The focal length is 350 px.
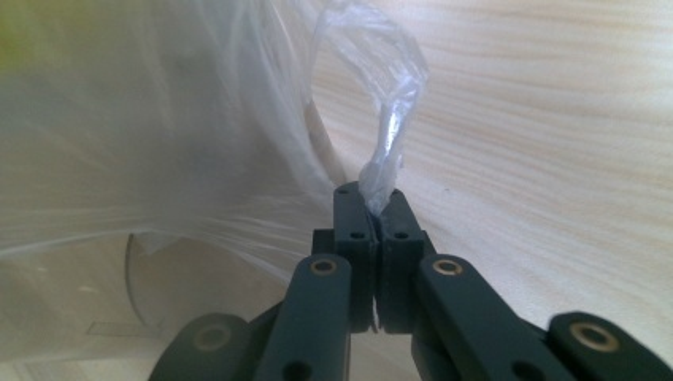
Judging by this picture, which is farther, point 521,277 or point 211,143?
point 211,143

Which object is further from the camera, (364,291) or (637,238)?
(637,238)

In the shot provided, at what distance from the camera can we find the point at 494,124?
17.8 centimetres

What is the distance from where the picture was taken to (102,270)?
0.686 ft

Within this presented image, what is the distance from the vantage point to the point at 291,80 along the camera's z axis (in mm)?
193

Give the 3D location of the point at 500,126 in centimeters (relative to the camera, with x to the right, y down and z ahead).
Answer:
(8.4, -3.3, 17.6)

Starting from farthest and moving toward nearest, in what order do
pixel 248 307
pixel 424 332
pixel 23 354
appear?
1. pixel 23 354
2. pixel 248 307
3. pixel 424 332

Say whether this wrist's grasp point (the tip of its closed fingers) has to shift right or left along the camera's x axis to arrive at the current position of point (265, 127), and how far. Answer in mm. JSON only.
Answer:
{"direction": "left", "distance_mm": 48}

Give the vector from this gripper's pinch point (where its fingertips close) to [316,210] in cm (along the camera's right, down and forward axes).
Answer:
(-1.9, 0.4, 6.9)

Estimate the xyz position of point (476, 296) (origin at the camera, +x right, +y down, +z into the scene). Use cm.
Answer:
(2.6, 1.9, 6.3)

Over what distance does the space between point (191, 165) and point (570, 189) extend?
20.4 centimetres

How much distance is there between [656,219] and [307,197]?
151mm

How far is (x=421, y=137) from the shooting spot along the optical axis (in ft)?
0.61

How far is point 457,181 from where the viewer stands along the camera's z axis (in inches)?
6.65

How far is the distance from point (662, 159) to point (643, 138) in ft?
0.04

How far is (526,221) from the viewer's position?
0.15m

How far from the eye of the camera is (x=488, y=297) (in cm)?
6.2

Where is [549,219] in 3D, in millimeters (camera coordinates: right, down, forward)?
(92, 13, 148)

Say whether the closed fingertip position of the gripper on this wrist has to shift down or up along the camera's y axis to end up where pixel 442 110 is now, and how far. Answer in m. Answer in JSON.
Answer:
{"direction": "up", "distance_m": 0.051}

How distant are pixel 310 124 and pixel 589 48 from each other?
0.507ft

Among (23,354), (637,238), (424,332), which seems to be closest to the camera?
(424,332)

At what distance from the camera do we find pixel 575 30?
18.9 cm

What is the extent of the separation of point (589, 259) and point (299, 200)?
13.3 centimetres

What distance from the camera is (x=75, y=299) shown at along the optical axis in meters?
0.21

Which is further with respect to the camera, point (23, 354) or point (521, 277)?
point (23, 354)

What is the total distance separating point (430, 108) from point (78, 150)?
23.8cm

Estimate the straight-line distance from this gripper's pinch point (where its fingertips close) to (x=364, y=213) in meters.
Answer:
0.02
